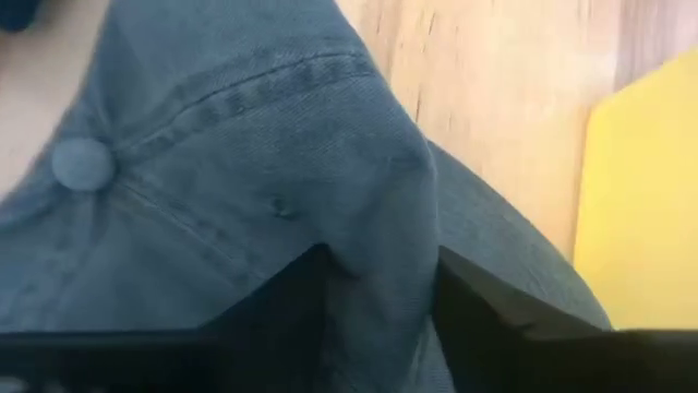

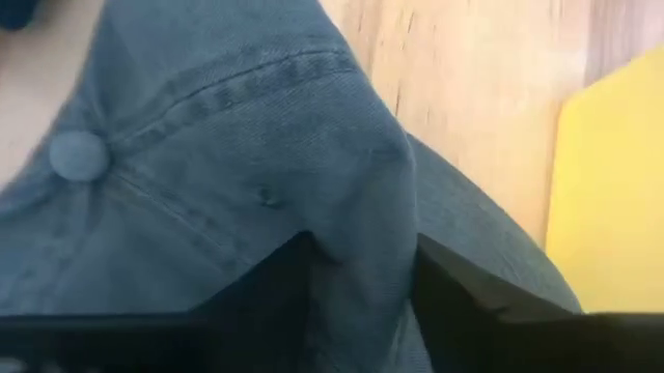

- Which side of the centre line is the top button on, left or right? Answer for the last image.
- Left
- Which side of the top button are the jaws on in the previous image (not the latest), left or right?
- Right
